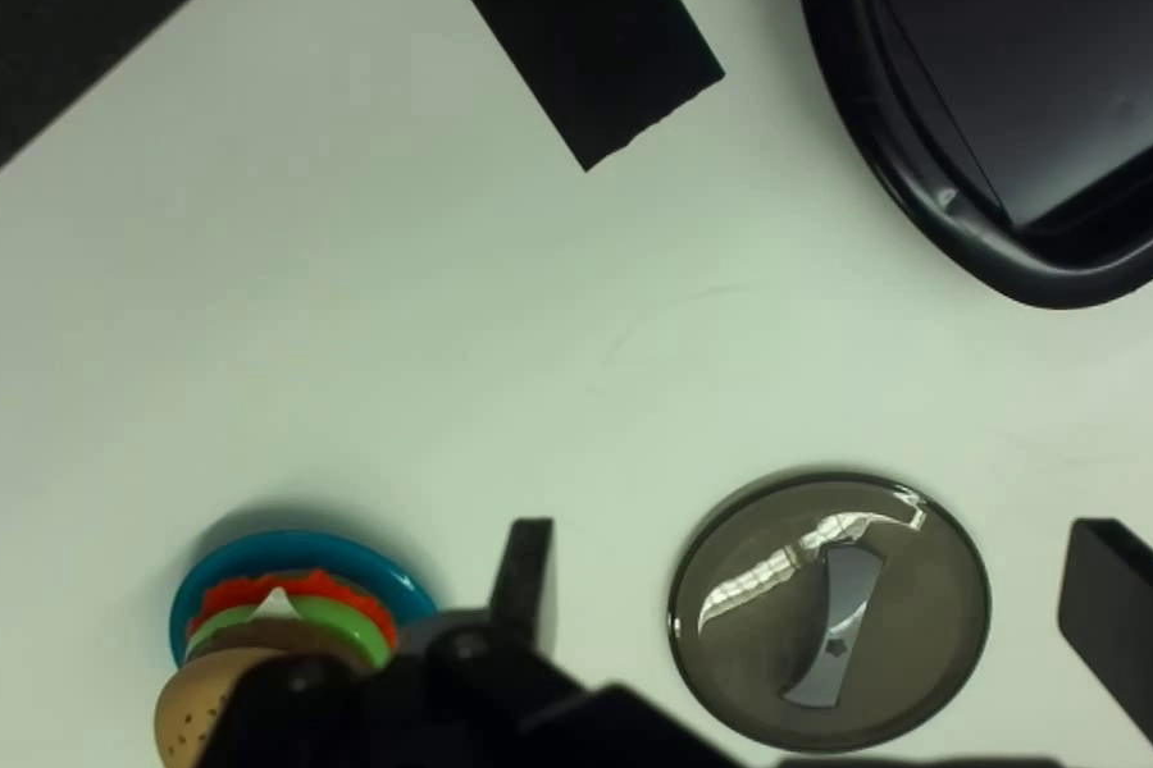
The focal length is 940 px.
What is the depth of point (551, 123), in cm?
28.2
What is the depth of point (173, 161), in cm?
29.0
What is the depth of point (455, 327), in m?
0.305
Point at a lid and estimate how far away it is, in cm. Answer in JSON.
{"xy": [829, 607], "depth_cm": 32.1}
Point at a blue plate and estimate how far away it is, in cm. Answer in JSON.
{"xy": [272, 552], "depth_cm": 31.7}
